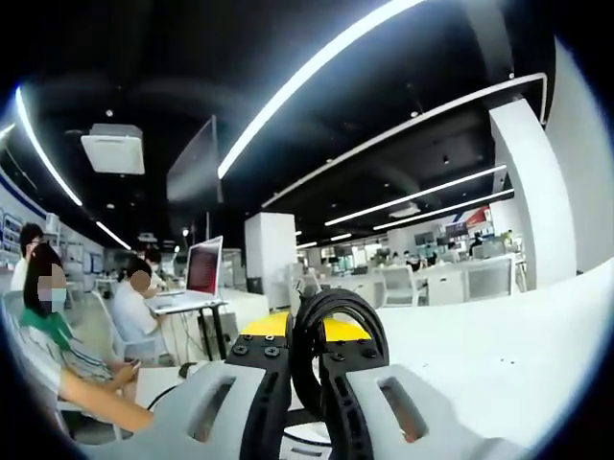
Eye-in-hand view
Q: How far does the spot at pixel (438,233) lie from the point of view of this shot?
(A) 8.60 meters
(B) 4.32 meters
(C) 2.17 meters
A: (B) 4.32 meters
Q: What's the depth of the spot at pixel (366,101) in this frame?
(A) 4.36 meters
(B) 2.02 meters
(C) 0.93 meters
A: (B) 2.02 meters
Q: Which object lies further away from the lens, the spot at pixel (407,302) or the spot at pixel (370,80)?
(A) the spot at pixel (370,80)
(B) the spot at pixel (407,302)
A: (B) the spot at pixel (407,302)
